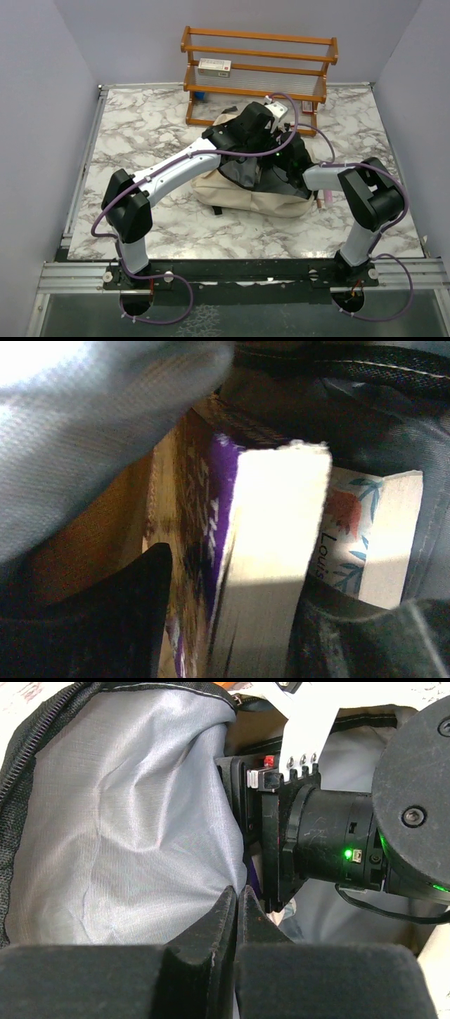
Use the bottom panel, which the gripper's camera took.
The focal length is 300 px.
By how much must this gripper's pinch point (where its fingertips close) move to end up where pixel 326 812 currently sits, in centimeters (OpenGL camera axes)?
(4.8, 4.1, -1.2)

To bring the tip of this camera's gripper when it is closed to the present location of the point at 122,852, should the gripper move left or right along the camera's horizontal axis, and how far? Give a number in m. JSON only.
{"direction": "left", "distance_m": 0.067}

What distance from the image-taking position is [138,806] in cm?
18.3

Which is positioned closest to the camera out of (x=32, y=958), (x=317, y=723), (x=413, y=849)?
(x=32, y=958)

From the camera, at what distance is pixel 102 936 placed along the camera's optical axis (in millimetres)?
184

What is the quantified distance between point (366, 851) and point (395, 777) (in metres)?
0.07

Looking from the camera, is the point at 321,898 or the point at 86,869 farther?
the point at 321,898

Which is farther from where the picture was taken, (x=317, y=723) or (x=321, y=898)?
(x=321, y=898)

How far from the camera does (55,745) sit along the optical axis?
18.1 centimetres

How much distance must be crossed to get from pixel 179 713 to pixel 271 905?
0.12m

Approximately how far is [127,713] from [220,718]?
0.176ft

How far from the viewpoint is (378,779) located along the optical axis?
0.282 feet

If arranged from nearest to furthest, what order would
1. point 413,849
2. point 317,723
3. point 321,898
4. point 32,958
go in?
point 32,958
point 413,849
point 317,723
point 321,898

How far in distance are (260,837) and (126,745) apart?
94 mm

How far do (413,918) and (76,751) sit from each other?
29.8 centimetres

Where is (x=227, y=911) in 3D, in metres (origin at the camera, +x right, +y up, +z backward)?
(0.001, -0.021, -0.106)

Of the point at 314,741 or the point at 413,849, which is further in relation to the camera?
the point at 314,741

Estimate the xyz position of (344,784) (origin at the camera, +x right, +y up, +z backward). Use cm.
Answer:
(13.0, 7.2, -31.9)

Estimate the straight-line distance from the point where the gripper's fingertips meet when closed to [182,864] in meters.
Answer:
0.04

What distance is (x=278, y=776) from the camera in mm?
152

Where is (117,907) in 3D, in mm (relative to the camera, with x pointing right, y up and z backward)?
(-62, -33, -182)

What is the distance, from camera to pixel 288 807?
0.546 feet

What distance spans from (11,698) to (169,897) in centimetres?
35.9

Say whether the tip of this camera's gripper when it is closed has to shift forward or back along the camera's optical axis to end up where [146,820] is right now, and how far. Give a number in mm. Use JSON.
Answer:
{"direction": "forward", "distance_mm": 32}

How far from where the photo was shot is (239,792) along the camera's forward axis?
160 mm

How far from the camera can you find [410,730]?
0.08m

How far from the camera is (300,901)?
30.5cm
